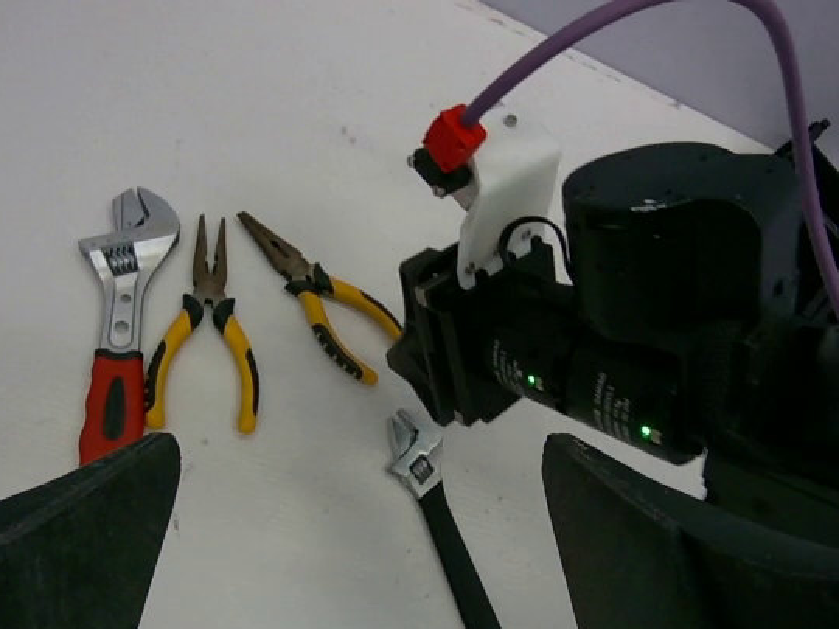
For an arm entering from the left edge of the camera's view, which of the red handle at (115, 403) or the silver wrench at (415, 438) is first in line?
Answer:
the red handle
If someone said the silver wrench at (415, 438) is to the right of the red handle at (115, 403) in this photo, would they be right?
Answer:
yes
